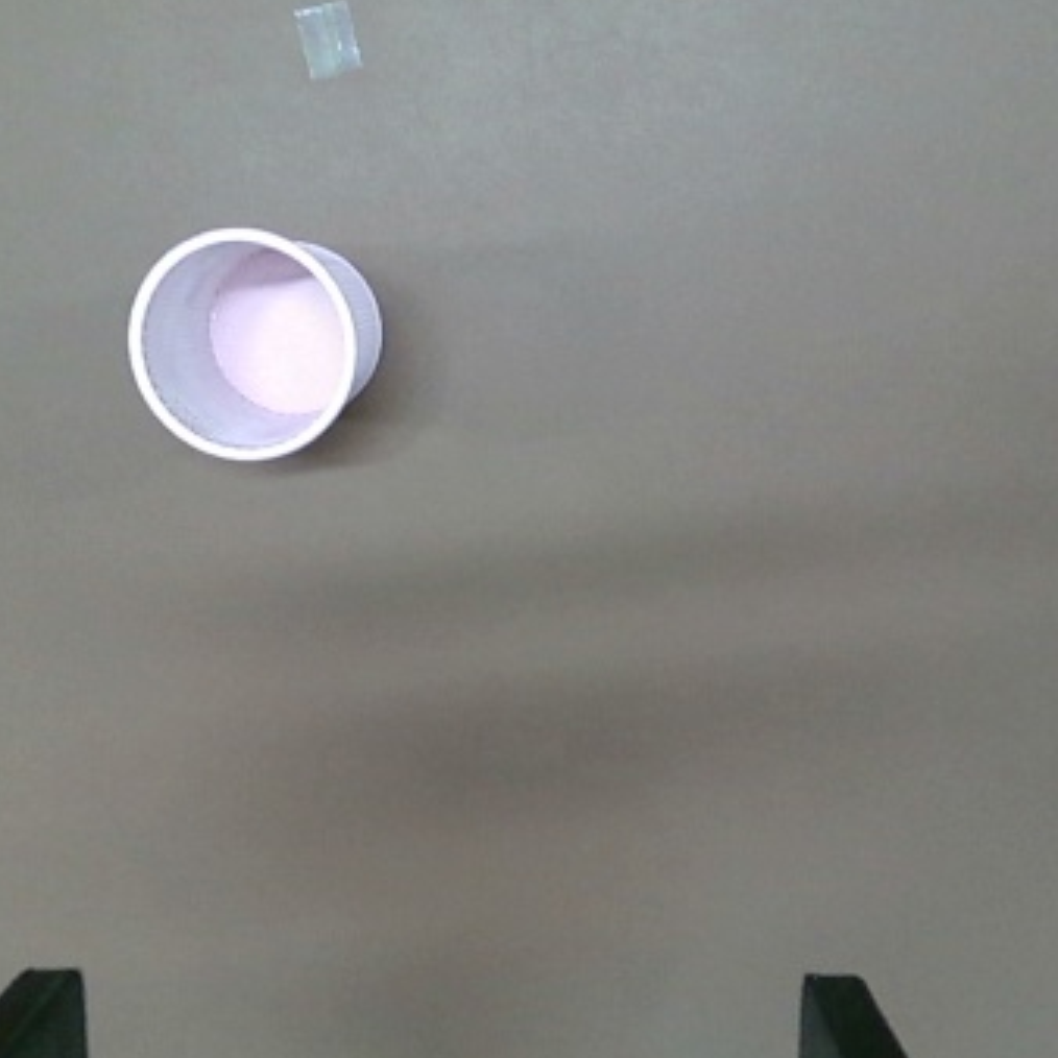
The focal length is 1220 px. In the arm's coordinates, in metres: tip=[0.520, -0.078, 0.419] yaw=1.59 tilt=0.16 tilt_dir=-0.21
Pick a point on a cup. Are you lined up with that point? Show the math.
Cup: at (251, 323)
Going straight down, the gripper lands at: (533, 454)
Error right in the picture ≈ -0.129 m
Error up in the picture ≈ 0.064 m
Picture right, in the arm's axes = (cos(yaw), sin(yaw)) = (cos(1.59), sin(1.59)) = (-0.019, 1.000)
Picture up, in the arm's axes = (-sin(yaw), cos(yaw)) = (-1.000, -0.019)
Move = error right × picture right + error up × picture up = -0.129 × (-0.019, 1.000) + 0.064 × (-1.000, -0.019) = (-0.062, -0.130) m
New position = tip + move = (0.520, -0.078) + (-0.062, -0.130) = (0.458, -0.208) m
Distance to move = √((-0.062)² + (-0.130)²) = 0.144 m
Lined up (within 0.02 m)? 0.144 ≥ 0.02, so no
